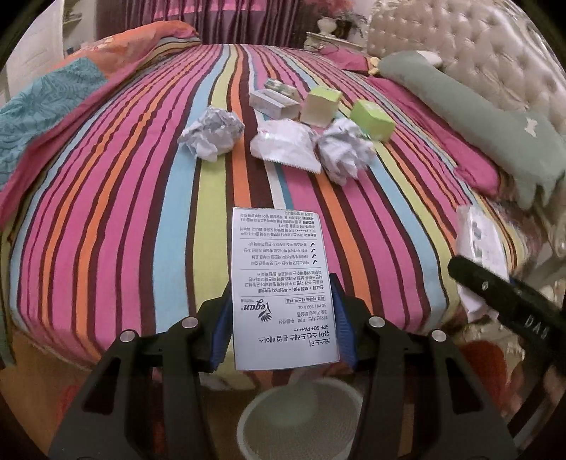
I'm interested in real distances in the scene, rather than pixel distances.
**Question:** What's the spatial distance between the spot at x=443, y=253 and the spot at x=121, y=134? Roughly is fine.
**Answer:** 51 cm

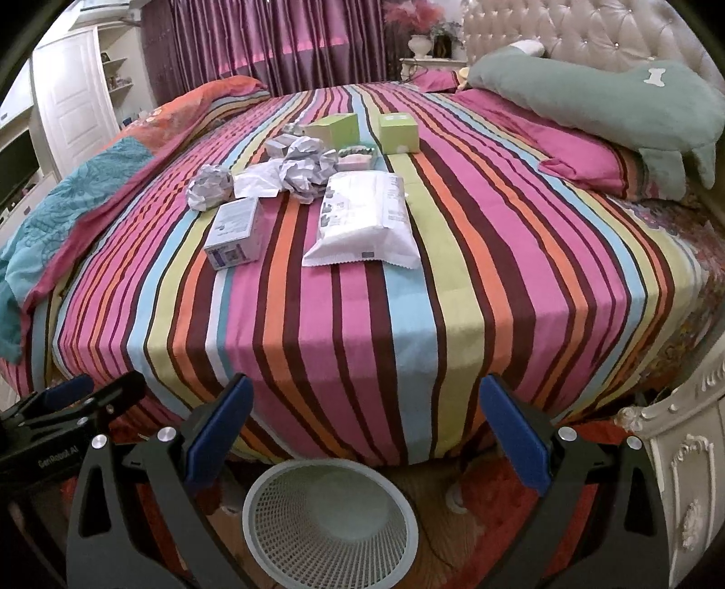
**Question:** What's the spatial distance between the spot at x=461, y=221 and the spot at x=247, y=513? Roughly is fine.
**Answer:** 47 cm

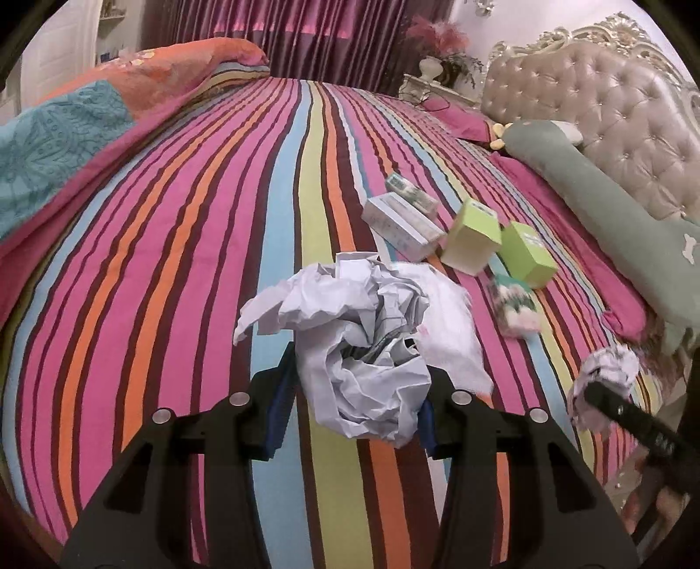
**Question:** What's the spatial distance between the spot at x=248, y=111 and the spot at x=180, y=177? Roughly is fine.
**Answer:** 35 cm

